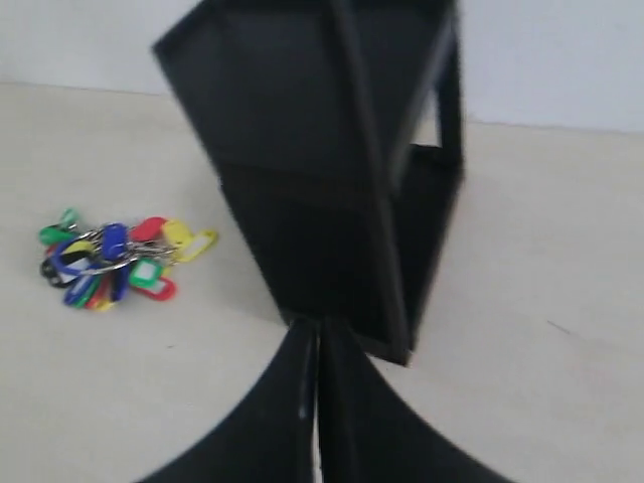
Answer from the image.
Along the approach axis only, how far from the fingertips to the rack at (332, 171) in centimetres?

15.5 centimetres

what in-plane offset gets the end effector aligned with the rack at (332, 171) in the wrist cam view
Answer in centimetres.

right by 0.9 centimetres and up by 0.4 centimetres

